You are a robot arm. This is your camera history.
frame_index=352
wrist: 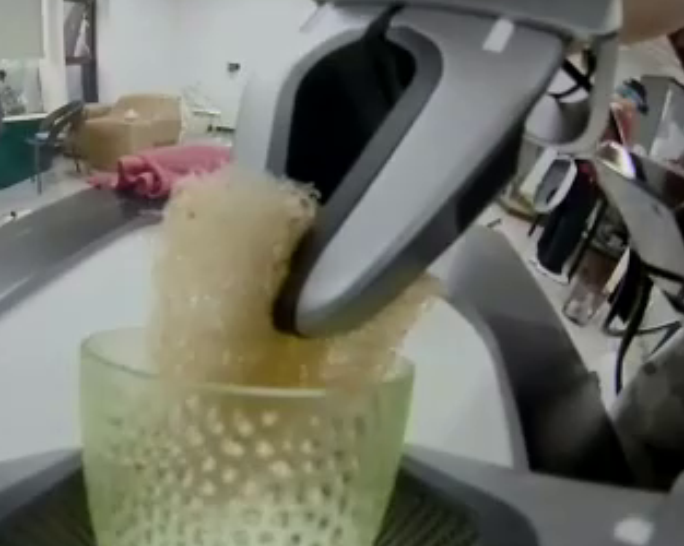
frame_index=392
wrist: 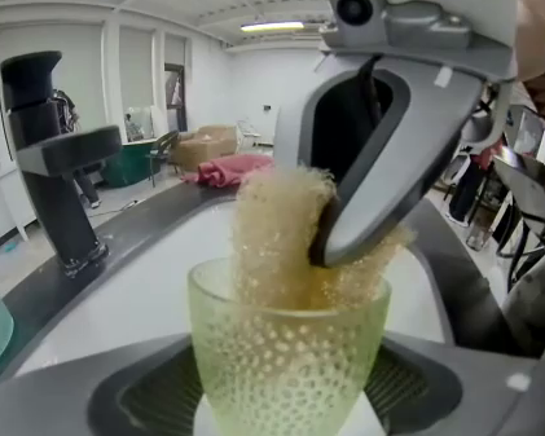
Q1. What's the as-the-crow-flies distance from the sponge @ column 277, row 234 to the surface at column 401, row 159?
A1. approx. 5.2 cm

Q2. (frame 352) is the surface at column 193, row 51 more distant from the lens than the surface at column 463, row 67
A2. yes

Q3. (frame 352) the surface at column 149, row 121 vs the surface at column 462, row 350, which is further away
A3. the surface at column 149, row 121

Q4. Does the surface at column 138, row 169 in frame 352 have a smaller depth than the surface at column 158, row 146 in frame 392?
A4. yes

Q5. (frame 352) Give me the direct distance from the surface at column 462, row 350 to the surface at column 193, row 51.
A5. approx. 568.0 cm

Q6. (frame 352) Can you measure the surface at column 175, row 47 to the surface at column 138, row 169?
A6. approx. 567.0 cm

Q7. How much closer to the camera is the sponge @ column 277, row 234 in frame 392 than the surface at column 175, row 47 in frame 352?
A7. 410.0 cm

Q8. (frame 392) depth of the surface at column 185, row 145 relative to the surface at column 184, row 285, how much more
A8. approx. 260.7 cm

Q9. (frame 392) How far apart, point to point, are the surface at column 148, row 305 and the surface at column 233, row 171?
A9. approx. 26.4 cm

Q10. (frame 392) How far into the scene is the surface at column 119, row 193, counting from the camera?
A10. approx. 228.7 cm

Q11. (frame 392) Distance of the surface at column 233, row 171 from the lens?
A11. approx. 35.2 cm

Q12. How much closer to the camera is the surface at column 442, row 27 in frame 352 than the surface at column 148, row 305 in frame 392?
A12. 6.2 cm

